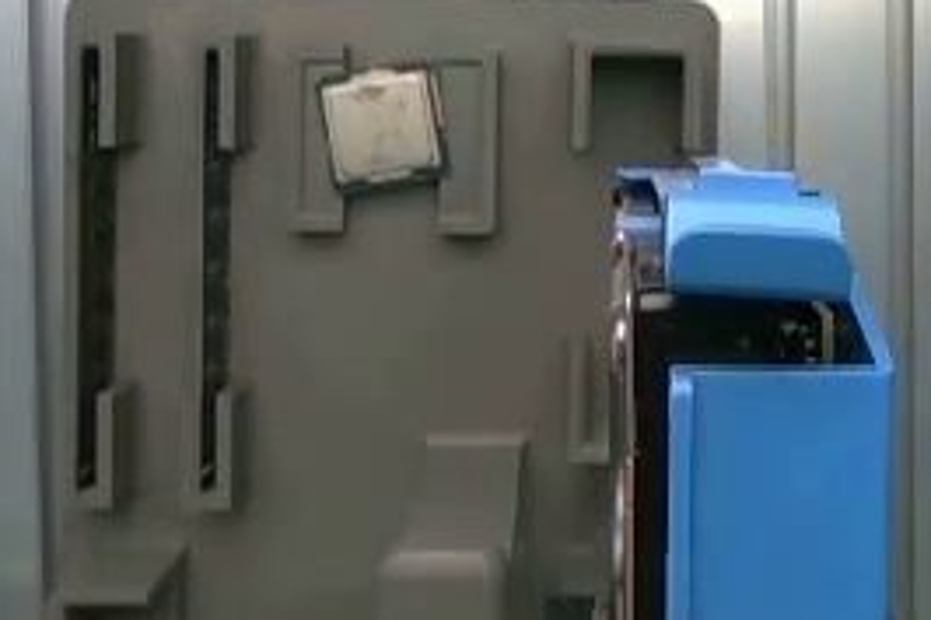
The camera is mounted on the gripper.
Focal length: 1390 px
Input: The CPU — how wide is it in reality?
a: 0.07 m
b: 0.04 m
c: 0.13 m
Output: b
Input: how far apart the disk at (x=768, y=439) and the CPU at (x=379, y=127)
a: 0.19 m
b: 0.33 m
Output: b
